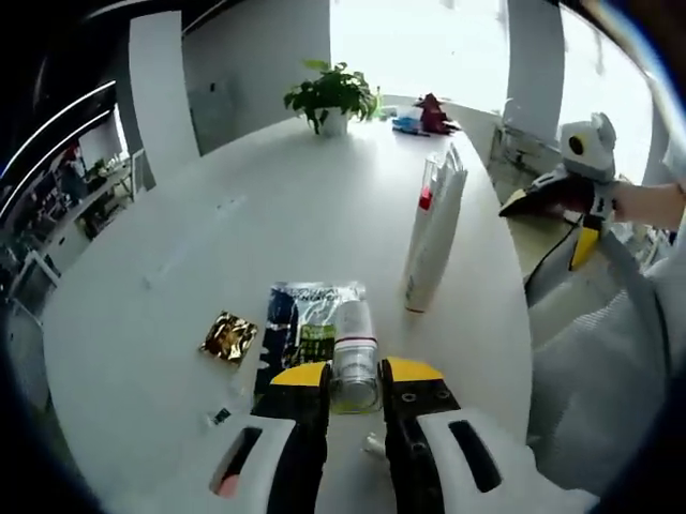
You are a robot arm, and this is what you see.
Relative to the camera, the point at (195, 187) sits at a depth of 22 inches.
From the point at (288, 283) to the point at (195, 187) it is 21 inches.
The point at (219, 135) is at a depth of 101 inches.
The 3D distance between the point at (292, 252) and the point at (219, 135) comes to 132 inches.
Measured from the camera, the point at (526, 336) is 8 inches away.
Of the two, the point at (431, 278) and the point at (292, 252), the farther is the point at (292, 252).
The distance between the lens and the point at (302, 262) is 13 inches.
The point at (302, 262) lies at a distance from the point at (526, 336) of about 13 inches.
